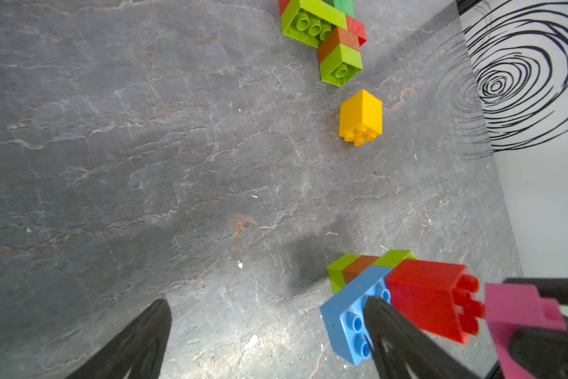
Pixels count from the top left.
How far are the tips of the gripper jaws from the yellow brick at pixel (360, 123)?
About 19 centimetres.
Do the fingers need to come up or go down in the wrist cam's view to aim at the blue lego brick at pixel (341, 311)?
Down.
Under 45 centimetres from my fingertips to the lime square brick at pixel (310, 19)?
Yes.
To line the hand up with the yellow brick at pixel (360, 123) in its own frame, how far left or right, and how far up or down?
10 centimetres right; 5 centimetres up.
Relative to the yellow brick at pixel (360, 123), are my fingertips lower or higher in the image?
Lower.
